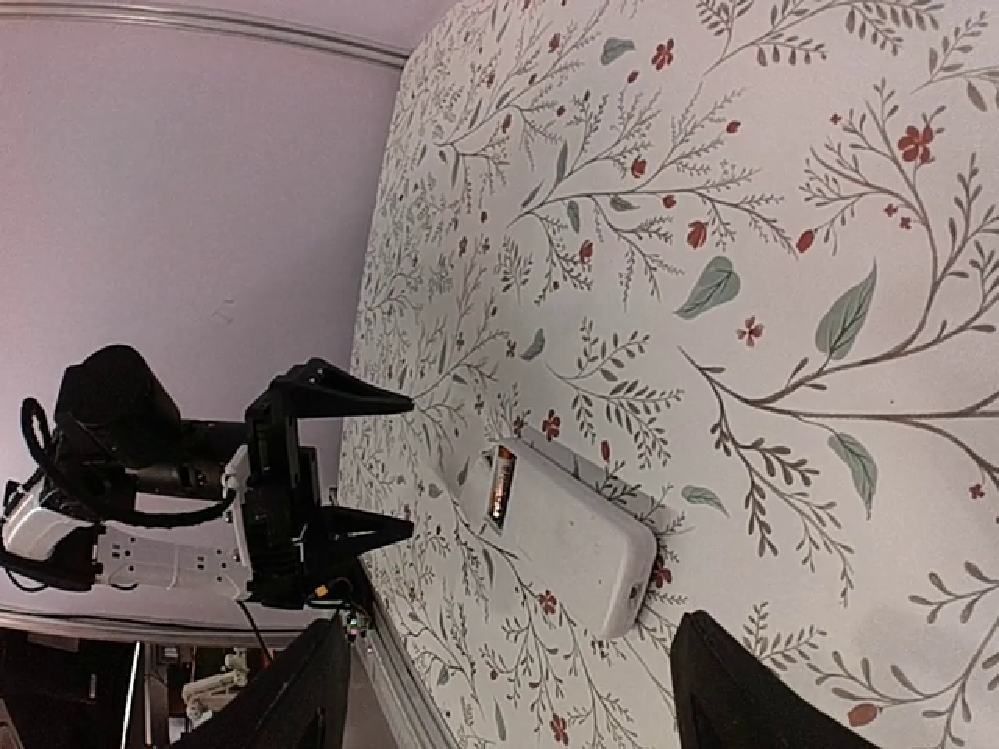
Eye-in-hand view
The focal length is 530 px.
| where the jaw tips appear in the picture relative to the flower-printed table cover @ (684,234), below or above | Below |
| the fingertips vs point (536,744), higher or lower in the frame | Higher |
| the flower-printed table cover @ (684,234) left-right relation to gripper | Right |
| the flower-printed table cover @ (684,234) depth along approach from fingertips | 148 mm |
